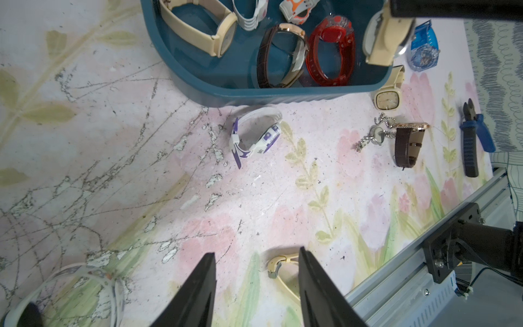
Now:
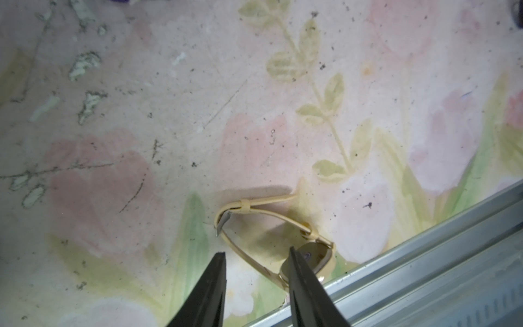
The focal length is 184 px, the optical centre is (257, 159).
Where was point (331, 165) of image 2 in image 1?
[324, 233]
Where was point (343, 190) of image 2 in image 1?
[330, 249]
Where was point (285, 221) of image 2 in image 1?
hidden
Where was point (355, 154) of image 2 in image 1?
[335, 227]
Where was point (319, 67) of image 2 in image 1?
[318, 182]
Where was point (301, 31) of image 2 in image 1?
[310, 166]
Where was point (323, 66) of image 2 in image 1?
[319, 182]
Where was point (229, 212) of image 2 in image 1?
[280, 263]
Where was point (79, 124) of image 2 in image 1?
[204, 211]
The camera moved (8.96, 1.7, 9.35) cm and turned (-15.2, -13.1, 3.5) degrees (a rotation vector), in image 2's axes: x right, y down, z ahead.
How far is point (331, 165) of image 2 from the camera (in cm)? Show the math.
In image 1: (324, 233)
Lens distortion: small
Corrected for the turn = (324, 233) rotated by (15.2, 13.1, -3.5) degrees = (374, 180)
Parallax in x = 374 - 331 = 43 px
Pixels from centre = 374 - 257 = 117 px
Depth = (focal length * move right - pixels from centre * move ahead) / parallax = (184 * 8.96 - 117 * 9.35) / 43 = (1648.64 - 1093.95) / 43 = 554.69 / 43 = 12.9 cm
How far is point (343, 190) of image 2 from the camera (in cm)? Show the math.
In image 1: (330, 249)
Lens distortion: small
Corrected for the turn = (330, 249) rotated by (15.2, 13.1, -3.5) degrees = (379, 196)
Parallax in x = 379 - 343 = 36 px
Pixels from centre = 379 - 257 = 122 px
Depth = (focal length * move right - pixels from centre * move ahead) / parallax = (184 * 8.96 - 122 * 9.35) / 36 = (1648.64 - 1140.7) / 36 = 507.94 / 36 = 14.1 cm
